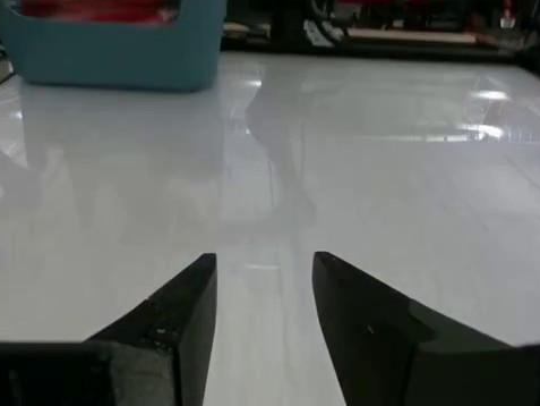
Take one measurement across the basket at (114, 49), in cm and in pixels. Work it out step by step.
Physical size ≈ 23.1 cm
Edge pixels: (2, 44), (219, 44)
Size in the image = 219 − 2 = 217 px
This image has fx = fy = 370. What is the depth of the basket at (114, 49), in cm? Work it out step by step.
Depth = focal length × physical size ÷ size in the image = 370 × 23.1 ÷ 217 = 39.4 cm
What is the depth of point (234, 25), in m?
0.587
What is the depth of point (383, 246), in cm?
24.0
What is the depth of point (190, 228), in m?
0.247
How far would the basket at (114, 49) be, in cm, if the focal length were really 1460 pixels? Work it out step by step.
Depth = focal length × physical size ÷ size in the image = 1460 × 23.1 ÷ 217 = 155.4 cm
